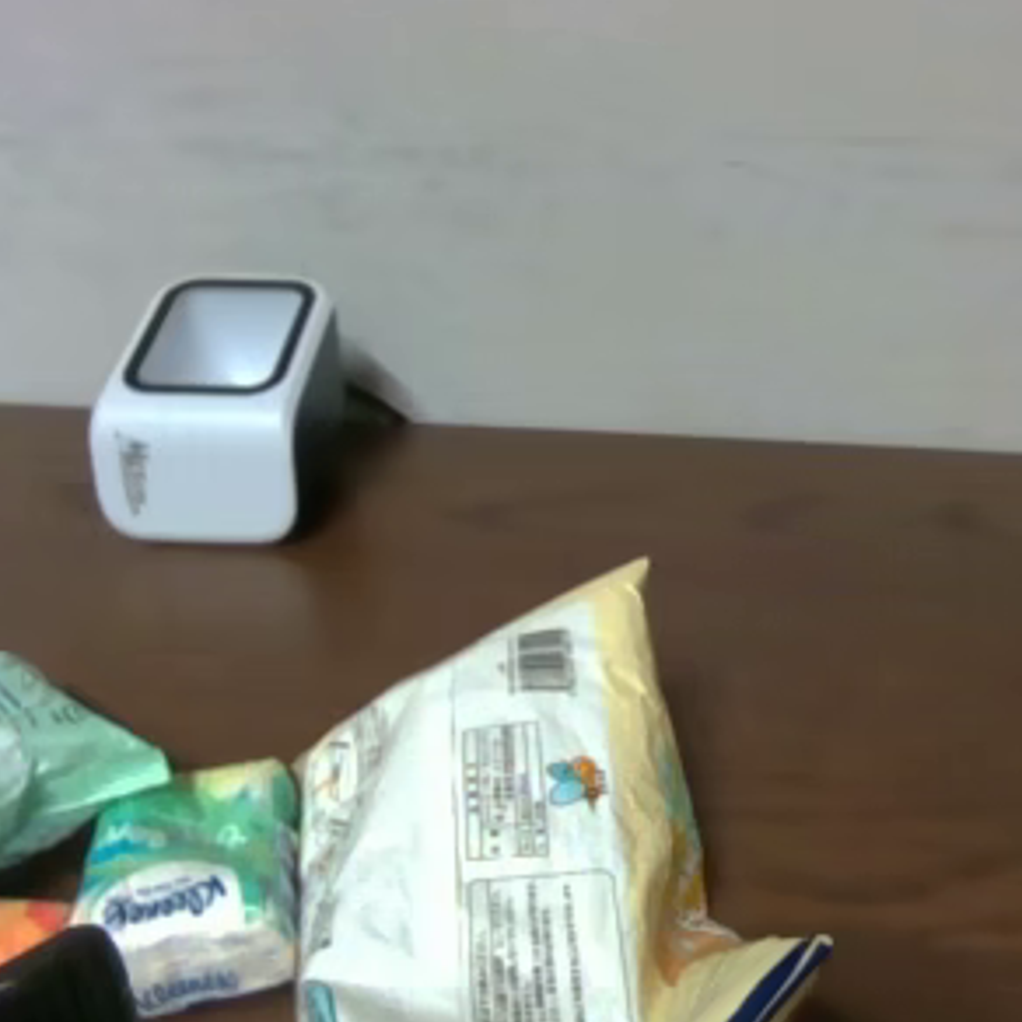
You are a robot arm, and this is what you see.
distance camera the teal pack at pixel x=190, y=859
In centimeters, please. It's roughly 28.5 centimeters from the lens.
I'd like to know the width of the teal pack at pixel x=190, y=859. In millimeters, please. 50 millimeters, roughly.
